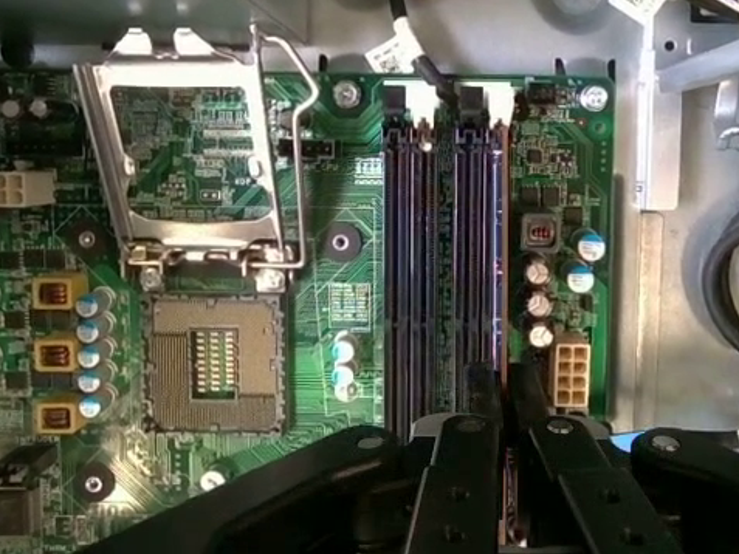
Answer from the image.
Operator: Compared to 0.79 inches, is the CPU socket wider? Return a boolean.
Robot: true
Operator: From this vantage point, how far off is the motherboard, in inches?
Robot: 7 inches
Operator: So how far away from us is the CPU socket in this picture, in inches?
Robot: 7 inches
